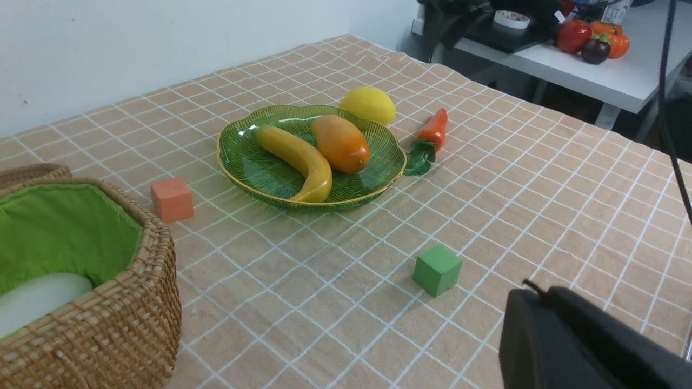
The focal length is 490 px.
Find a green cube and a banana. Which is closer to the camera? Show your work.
Green cube: at (438, 263), depth ≈ 52.2 cm
Banana: at (277, 141), depth ≈ 66.0 cm
Comparison: 52.2 < 66.0
Closer to the camera: green cube
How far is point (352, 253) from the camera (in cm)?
57.4
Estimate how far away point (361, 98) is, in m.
0.735
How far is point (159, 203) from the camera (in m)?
0.554
